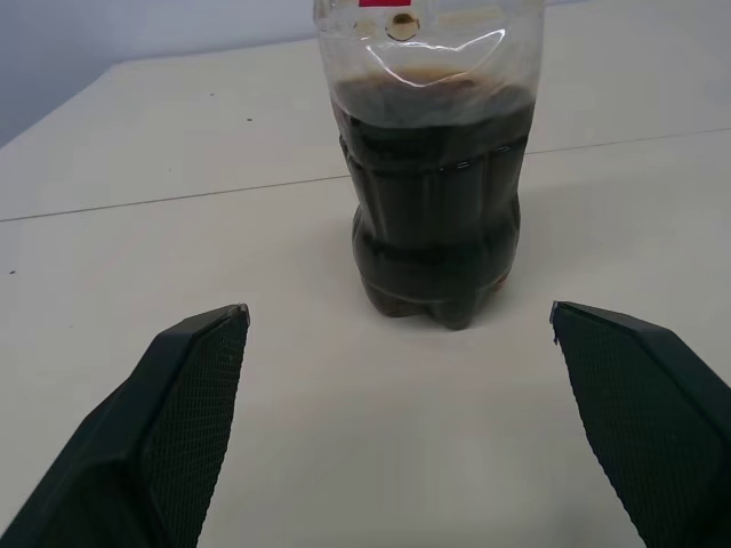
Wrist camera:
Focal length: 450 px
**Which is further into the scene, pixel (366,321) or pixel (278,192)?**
pixel (278,192)

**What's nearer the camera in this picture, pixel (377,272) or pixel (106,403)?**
pixel (106,403)

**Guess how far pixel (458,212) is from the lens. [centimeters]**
14.6 centimeters

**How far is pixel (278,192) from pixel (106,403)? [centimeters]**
20.5 centimeters

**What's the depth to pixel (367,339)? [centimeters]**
17.3 centimeters

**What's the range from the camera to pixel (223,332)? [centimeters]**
8.7 centimeters

